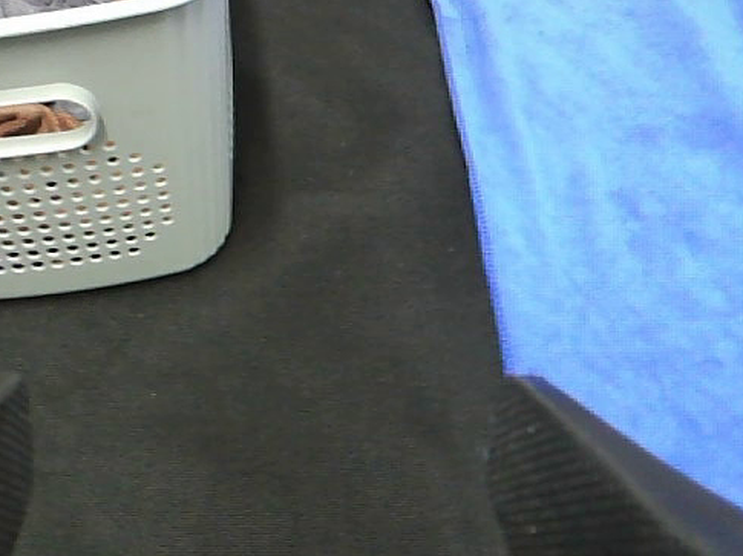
Gripper aimed at the basket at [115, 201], within 4 cm? No
Checking: how far is the basket from my camera right now (centimetres)? A rough figure will do. 38 cm
